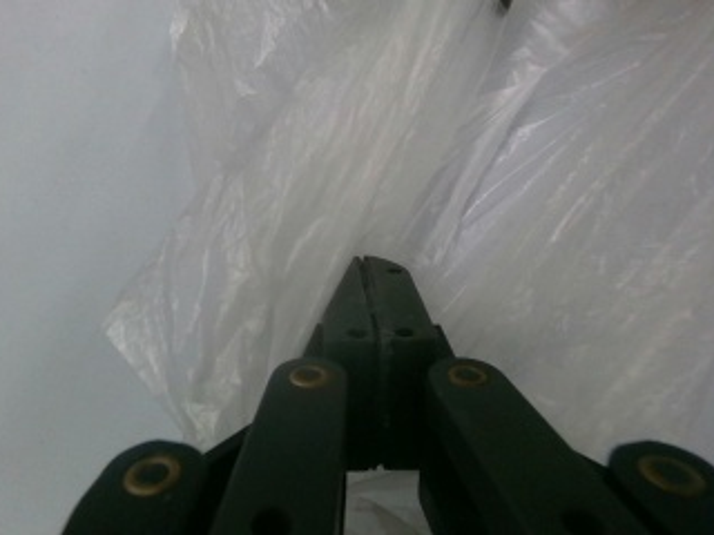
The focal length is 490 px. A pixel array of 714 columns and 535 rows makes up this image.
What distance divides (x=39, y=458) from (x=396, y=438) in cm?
9.7

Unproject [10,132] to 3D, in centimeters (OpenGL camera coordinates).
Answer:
(-10.6, 4.1, -13.8)

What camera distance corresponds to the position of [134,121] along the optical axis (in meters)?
0.136

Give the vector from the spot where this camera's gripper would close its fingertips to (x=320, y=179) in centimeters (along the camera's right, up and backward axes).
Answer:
(-0.9, 3.0, -1.0)

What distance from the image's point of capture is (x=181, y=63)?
0.434 feet

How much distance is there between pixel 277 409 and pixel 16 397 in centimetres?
9.9

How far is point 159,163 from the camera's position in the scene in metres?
0.131

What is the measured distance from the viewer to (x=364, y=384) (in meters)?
0.080

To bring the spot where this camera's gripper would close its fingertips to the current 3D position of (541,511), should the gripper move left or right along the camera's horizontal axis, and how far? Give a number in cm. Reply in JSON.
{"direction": "right", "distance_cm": 1.9}

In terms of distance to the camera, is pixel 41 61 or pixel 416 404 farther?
pixel 41 61

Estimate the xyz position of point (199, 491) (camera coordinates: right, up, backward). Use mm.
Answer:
(-18, -26, -54)

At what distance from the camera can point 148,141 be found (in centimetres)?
13.4

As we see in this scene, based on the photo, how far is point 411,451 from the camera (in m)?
0.081

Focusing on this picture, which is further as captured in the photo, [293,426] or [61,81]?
[61,81]

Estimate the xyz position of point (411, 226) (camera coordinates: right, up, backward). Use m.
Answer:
(0.013, 0.010, -0.124)

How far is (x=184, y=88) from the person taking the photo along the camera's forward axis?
0.428 ft

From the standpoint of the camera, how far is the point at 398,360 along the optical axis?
7.9cm

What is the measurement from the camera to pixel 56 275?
0.417ft

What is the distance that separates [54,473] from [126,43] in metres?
0.124

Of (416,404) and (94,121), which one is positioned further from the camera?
(94,121)

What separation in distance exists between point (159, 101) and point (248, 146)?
3.4 centimetres

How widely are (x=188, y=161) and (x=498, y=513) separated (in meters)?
0.106

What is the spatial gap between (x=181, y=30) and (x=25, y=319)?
9.3 centimetres

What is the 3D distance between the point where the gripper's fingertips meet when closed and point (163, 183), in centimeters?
6.3

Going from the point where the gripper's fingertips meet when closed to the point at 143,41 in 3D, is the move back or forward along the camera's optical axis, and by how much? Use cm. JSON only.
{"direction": "forward", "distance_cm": 2.8}
